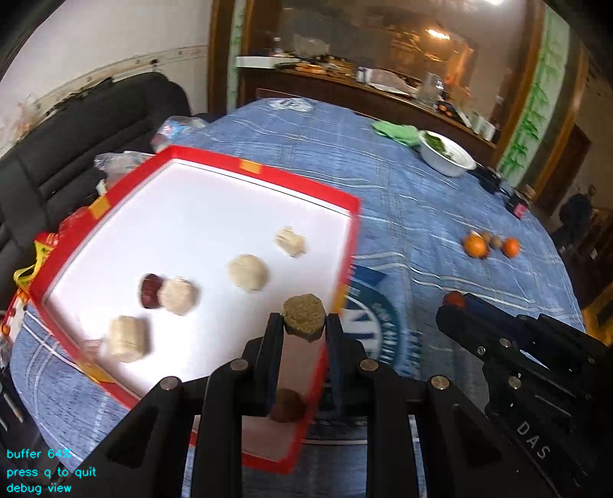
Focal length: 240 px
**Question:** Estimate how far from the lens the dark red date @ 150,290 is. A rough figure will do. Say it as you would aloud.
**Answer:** fourteen centimetres

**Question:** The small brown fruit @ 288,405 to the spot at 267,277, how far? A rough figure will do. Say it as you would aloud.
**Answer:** ten centimetres

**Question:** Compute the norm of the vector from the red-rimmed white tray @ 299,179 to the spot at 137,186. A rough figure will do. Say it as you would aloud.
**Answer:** nineteen centimetres

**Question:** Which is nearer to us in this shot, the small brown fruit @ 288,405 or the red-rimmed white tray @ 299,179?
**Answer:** the small brown fruit

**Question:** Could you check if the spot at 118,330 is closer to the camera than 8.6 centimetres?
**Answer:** no

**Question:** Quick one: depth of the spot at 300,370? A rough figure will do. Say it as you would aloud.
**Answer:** fifteen centimetres

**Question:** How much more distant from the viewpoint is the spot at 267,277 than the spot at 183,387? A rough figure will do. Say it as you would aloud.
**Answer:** twelve centimetres

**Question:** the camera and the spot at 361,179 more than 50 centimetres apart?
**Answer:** no

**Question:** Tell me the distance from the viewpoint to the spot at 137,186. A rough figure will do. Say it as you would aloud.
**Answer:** twenty-two centimetres

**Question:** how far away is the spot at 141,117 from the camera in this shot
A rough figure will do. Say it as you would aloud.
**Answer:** seventy-two centimetres

